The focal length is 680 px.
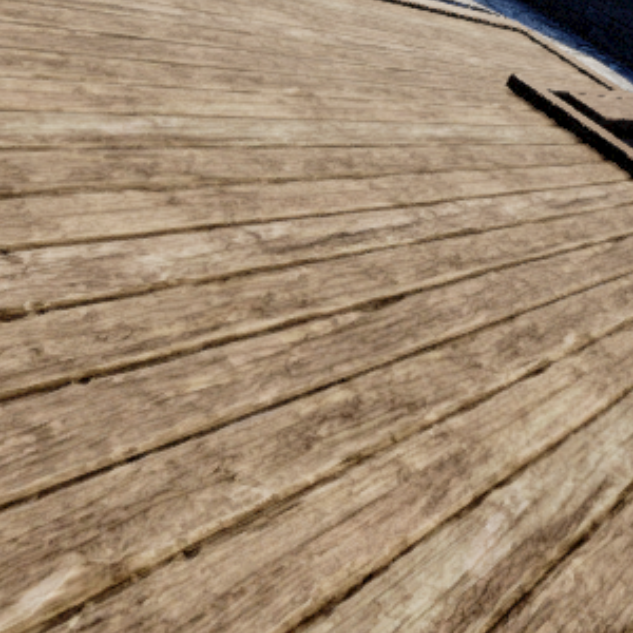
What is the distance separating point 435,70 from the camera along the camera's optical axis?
3.75m

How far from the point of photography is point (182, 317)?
1.51 metres

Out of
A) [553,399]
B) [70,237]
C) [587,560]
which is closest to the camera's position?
[587,560]

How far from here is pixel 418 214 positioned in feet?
7.42

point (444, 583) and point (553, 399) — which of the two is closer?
point (444, 583)

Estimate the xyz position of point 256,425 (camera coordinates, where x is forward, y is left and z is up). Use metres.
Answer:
(1.35, 0.10, -0.20)

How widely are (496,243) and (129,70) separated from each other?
4.52 ft

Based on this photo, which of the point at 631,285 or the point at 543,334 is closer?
the point at 543,334

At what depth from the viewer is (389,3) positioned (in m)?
4.66

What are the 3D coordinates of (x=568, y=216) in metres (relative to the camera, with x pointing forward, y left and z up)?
(2.74, -1.09, 0.43)

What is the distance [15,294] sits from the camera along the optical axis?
1.41m

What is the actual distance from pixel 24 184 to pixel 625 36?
707 centimetres

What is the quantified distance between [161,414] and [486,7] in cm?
616

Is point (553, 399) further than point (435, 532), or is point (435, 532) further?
point (553, 399)

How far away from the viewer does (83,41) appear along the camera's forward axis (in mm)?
2371

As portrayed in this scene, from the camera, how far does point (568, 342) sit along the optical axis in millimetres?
1958

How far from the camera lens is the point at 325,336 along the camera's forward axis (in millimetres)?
1615

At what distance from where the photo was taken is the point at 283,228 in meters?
1.90

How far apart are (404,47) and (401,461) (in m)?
3.14

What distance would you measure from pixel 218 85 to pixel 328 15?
1.63 m

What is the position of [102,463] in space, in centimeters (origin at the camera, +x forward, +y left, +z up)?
(121, 34, -23)

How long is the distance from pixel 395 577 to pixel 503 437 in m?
0.48

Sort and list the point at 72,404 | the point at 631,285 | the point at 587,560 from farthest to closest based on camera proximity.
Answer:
the point at 631,285 > the point at 587,560 > the point at 72,404
